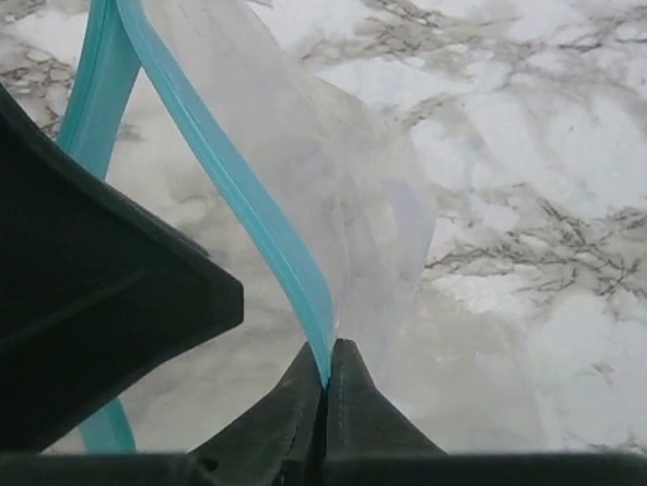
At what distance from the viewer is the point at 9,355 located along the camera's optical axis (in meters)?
0.110

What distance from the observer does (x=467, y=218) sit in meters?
0.376

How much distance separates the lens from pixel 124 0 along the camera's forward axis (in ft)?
0.366

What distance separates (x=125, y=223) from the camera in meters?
0.121

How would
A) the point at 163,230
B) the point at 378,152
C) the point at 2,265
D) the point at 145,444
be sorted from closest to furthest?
1. the point at 2,265
2. the point at 163,230
3. the point at 145,444
4. the point at 378,152

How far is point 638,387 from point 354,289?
194 mm

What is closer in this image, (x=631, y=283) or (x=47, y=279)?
(x=47, y=279)

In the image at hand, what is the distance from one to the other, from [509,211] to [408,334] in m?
0.103

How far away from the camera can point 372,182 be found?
1.226 feet

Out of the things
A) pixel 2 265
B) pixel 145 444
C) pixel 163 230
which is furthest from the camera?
pixel 145 444

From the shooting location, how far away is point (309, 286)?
0.122 meters

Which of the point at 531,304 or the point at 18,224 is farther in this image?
the point at 531,304

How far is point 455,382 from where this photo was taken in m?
0.360

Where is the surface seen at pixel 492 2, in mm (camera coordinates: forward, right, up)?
(399, 114, 161)

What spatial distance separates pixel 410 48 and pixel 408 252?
135 millimetres

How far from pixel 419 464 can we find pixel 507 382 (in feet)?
1.161

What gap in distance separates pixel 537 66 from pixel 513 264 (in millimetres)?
134

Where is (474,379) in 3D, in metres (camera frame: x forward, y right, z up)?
(0.360, 0.095, -0.086)

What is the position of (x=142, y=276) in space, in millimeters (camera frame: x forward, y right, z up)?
(128, -38, -7)

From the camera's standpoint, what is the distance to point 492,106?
0.388 meters

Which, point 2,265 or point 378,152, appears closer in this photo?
point 2,265

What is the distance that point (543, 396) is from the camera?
1.180ft

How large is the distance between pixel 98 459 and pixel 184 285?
0.342ft
